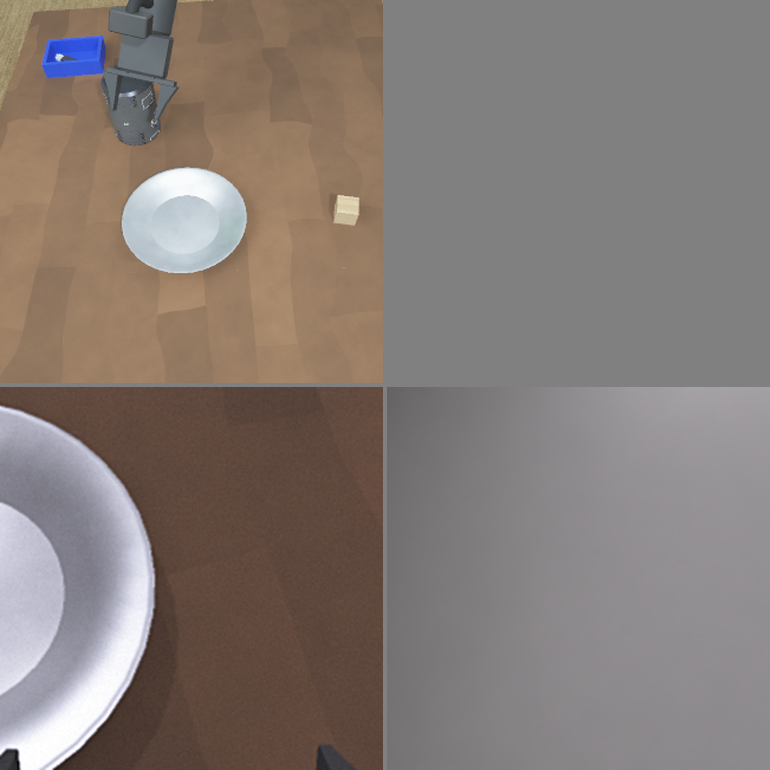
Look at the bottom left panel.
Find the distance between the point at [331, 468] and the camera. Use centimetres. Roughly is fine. About 30 cm
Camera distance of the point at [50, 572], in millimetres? About 250 mm
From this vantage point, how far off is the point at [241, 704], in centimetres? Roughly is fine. About 25 cm
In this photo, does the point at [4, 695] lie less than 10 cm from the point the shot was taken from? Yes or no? No
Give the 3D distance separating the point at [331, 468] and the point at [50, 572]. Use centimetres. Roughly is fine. About 15 cm
